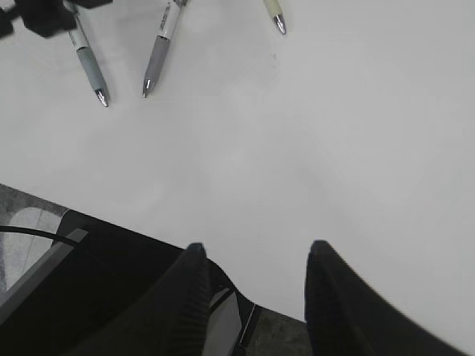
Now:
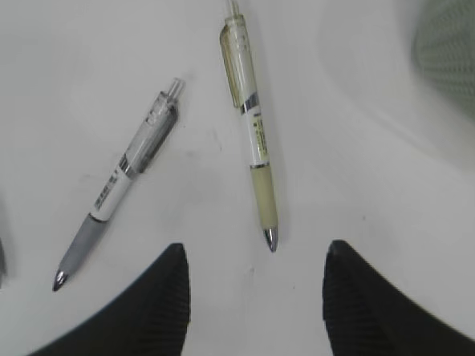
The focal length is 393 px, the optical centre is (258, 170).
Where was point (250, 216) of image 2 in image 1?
[263, 17]
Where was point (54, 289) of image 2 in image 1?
[144, 95]
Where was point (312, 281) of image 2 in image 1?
[318, 53]
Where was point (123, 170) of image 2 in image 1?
[174, 0]
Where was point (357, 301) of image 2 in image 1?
on the gripper
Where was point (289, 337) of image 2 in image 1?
[313, 99]
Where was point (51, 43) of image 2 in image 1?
out of view
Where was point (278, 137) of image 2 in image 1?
out of view
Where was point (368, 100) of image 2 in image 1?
out of view
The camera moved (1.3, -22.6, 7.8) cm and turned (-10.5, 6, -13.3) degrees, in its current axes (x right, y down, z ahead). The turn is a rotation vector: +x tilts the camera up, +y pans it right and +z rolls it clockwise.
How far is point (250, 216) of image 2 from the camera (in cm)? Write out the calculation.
Same point in image 1: (263, 17)
Lens distortion: small
With the camera's turn undone = (263, 17) rotated by (10.5, -6, 13.3) degrees = (268, -72)
Shift in y = -72 − 216 = -288 px
Pixels from centre = -72 − 170 = -242 px
Depth = (focal length × move down − pixels from centre × move ahead) ÷ shift = (393 × (-22.6) − (-242) × 7.8) ÷ (-288) = (-8881.8 − (-1887.6)) ÷ (-288) = -6994.2 ÷ (-288) = 24.3 cm
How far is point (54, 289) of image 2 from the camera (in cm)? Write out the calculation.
Same point in image 1: (144, 95)
Lens distortion: small
With the camera's turn undone = (144, 95) rotated by (10.5, -6, 13.3) degrees = (121, -19)
Shift in y = -19 − 289 = -308 px
Pixels from centre = -19 − 170 = -189 px
Depth = (focal length × move down − pixels from centre × move ahead) ÷ shift = (393 × (-22.6) − (-189) × 7.8) ÷ (-308) = (-8881.8 − (-1474.2)) ÷ (-308) = -7407.6 ÷ (-308) = 24.1 cm
